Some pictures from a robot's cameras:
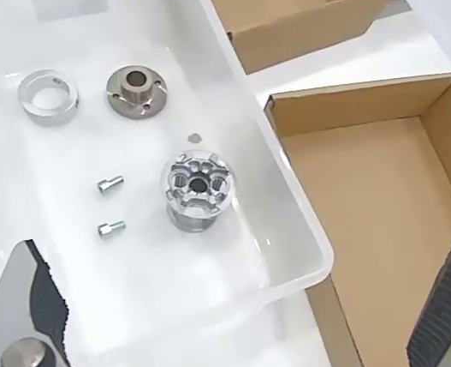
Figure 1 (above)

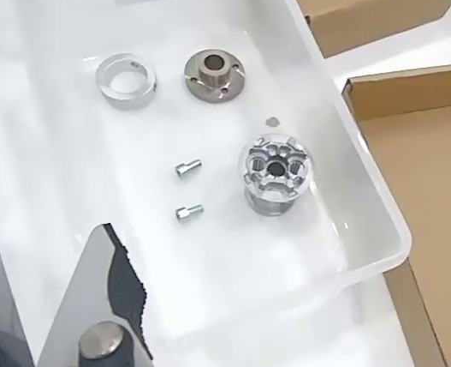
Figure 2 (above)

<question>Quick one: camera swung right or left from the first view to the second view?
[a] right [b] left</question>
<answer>b</answer>
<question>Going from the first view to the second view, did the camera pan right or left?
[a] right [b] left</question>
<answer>b</answer>
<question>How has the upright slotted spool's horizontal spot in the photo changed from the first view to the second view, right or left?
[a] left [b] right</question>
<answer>b</answer>
